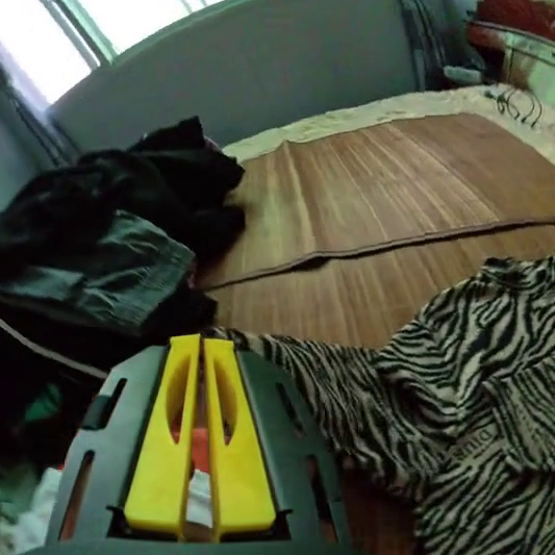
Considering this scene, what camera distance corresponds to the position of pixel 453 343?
51.8 cm

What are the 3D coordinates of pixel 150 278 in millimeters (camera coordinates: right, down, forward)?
(-293, -5, 648)

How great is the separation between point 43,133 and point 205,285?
2.374 metres

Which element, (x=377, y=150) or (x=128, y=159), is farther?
(x=377, y=150)

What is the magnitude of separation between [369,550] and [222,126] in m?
2.356

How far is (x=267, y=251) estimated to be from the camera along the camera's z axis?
2.827 ft

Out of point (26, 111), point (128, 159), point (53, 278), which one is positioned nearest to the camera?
point (53, 278)

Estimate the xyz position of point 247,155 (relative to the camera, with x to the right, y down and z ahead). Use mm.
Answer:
(-130, -643, 1515)

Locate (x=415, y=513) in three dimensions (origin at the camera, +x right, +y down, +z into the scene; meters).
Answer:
(0.231, 0.318, 0.323)

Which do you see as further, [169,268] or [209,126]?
[209,126]

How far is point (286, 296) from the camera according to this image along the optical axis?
0.720m

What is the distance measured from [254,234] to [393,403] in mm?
656

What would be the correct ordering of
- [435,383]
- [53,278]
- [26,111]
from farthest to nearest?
[26,111] > [53,278] > [435,383]

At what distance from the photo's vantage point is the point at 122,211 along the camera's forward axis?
0.732 metres

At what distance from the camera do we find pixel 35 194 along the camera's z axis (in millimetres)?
677

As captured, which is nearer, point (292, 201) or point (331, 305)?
point (331, 305)

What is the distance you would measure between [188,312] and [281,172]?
79.9cm

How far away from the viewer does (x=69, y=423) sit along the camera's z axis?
502 millimetres

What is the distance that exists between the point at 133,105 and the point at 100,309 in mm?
2054

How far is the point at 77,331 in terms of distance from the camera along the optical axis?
0.524 metres

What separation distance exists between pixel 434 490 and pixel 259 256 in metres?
0.694

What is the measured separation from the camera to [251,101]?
196.5 cm

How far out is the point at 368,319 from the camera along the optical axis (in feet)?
2.012
